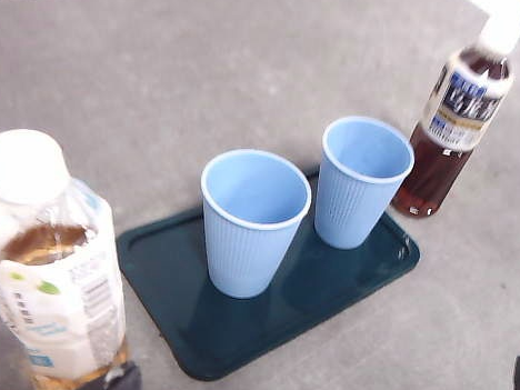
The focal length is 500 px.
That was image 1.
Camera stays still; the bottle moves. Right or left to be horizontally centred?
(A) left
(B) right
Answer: B
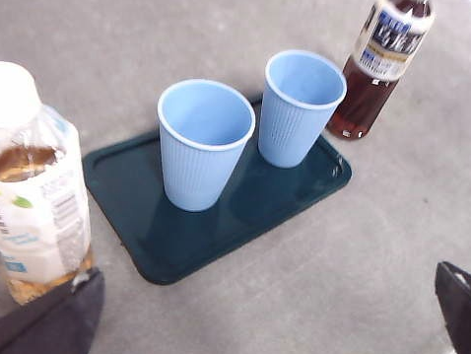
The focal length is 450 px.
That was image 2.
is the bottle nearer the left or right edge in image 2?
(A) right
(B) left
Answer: B
